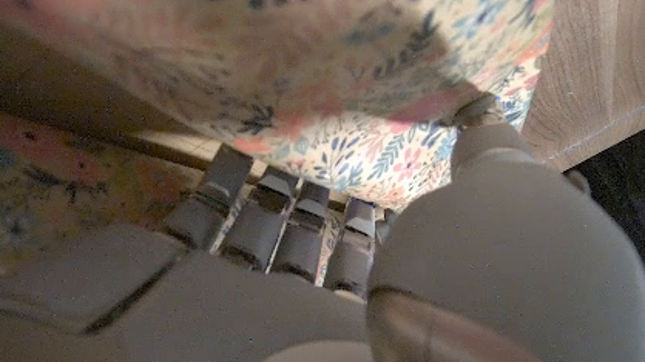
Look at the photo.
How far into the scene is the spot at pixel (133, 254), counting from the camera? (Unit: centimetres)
6.9 cm
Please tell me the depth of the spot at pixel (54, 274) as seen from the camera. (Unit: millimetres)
62 mm
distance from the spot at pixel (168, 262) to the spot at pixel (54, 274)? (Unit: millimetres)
18 mm
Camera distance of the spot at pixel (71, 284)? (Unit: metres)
0.061 m
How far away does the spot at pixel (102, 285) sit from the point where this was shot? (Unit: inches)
2.5 in
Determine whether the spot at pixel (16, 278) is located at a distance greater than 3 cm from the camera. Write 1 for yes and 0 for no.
1
